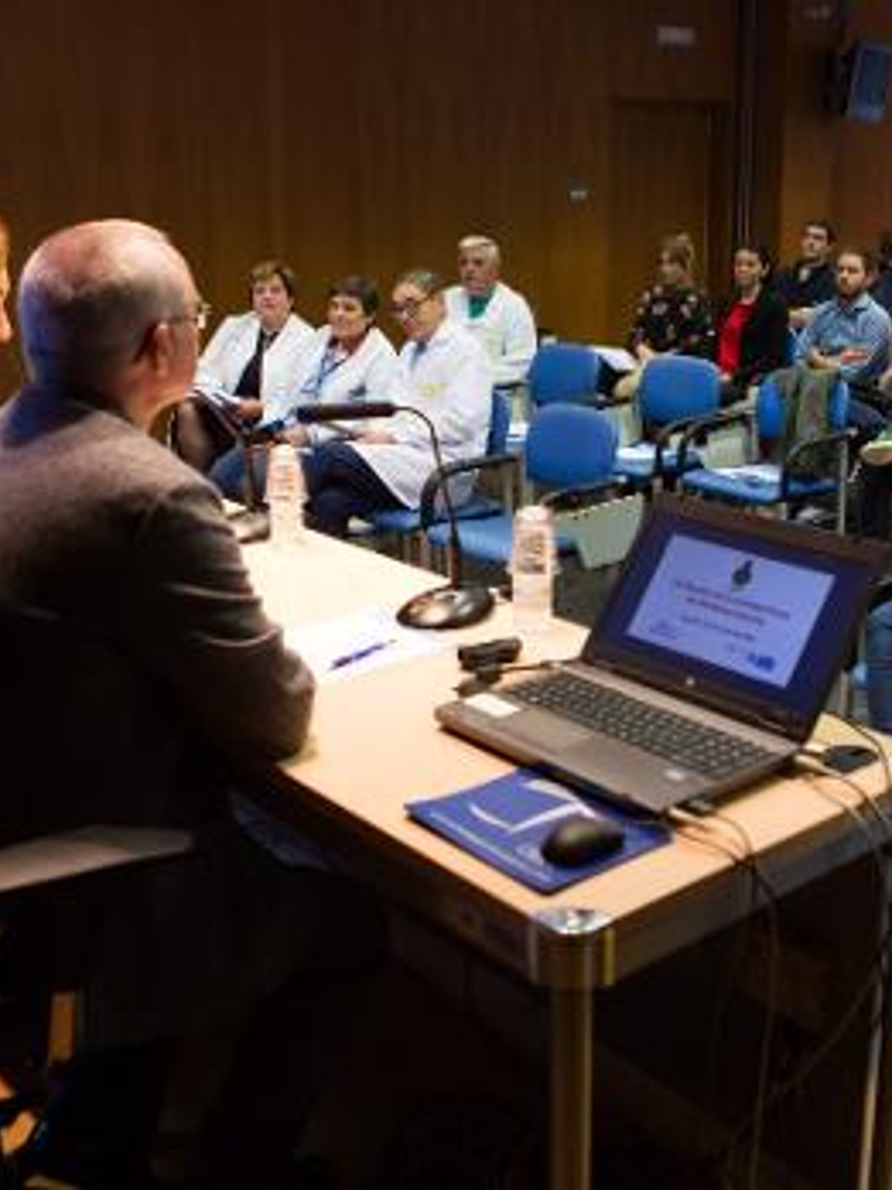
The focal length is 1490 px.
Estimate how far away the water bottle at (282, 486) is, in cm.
282.4
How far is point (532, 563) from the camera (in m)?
2.250
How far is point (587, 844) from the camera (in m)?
1.467
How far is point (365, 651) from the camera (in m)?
2.129
